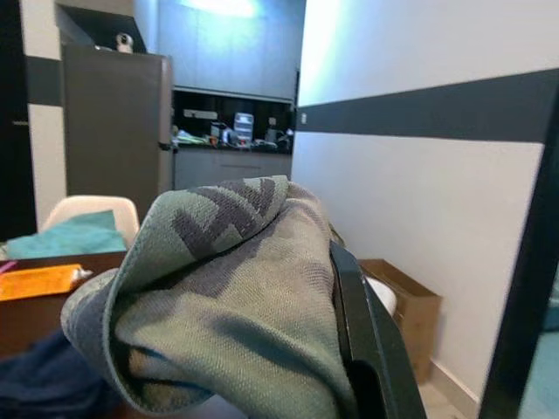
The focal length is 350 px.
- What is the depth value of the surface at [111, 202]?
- 110 cm
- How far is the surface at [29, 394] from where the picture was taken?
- 29 cm
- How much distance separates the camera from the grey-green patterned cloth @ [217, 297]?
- 7 cm
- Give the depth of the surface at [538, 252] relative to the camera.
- 102 cm
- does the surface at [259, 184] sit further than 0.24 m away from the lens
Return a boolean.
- False
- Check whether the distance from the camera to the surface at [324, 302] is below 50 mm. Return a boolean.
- False
